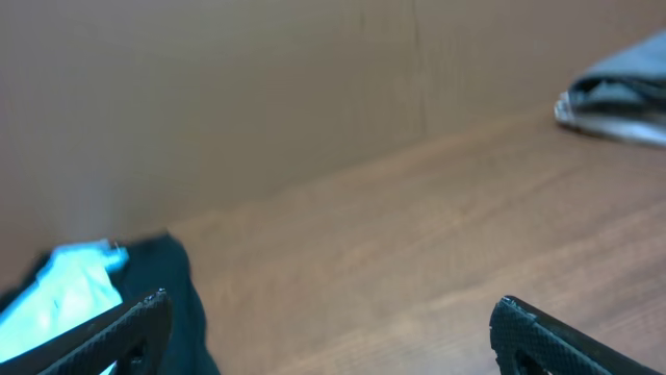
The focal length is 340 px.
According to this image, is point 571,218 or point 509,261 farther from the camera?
point 571,218

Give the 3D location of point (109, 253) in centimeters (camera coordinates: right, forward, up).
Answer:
(-33.4, 49.9, -9.6)

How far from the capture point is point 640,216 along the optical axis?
36.4 cm

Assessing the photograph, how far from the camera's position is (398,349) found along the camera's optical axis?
287 mm

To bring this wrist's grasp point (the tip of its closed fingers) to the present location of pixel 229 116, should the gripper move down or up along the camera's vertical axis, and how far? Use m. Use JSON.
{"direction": "up", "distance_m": 0.152}

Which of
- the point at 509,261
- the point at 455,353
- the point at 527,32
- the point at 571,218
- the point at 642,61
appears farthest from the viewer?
the point at 527,32

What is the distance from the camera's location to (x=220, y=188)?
23.52 inches

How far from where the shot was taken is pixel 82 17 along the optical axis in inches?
17.26

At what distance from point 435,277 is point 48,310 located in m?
0.445

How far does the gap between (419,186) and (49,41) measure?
0.548 metres

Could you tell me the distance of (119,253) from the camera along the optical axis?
1.625 ft

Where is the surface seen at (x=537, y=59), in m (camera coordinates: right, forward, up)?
(0.419, 0.690, 0.265)

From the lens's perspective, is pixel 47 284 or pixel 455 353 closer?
pixel 455 353

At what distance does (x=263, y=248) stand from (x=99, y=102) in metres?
0.319

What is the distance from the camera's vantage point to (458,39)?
24.38 inches

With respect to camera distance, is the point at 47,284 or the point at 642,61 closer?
the point at 47,284

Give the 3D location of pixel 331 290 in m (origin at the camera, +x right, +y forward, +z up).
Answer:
(-0.003, 0.369, -0.111)

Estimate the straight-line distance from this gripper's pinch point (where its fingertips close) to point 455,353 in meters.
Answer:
0.226

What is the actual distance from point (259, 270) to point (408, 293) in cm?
19.1

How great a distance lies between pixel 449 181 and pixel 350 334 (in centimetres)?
30.2

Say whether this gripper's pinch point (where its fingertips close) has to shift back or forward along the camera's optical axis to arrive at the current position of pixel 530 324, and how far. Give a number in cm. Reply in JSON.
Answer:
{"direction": "back", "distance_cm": 1.7}

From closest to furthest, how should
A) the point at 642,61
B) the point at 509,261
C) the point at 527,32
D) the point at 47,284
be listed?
the point at 509,261
the point at 47,284
the point at 642,61
the point at 527,32

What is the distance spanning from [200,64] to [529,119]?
2.010ft

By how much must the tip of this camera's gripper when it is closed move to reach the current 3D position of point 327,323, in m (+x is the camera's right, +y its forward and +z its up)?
(-0.006, 0.234, -0.097)

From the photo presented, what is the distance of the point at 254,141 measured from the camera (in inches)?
22.83

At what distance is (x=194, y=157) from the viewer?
56.1 centimetres

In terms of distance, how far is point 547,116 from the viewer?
0.662 meters
